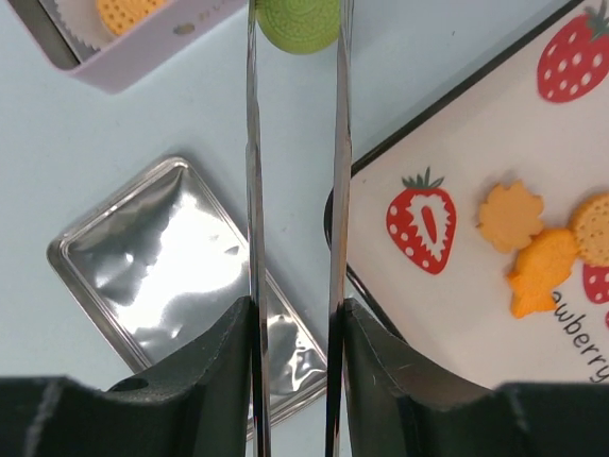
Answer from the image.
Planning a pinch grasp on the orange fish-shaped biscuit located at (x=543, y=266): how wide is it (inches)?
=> Around 1.3 inches, I'd say.
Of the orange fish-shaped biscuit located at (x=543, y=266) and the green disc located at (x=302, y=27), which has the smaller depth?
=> The nearer one is the green disc.
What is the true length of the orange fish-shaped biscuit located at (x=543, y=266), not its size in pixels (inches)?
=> Roughly 2.5 inches at its longest.
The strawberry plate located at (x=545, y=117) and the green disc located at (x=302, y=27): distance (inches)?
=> Best guess: 6.9 inches.
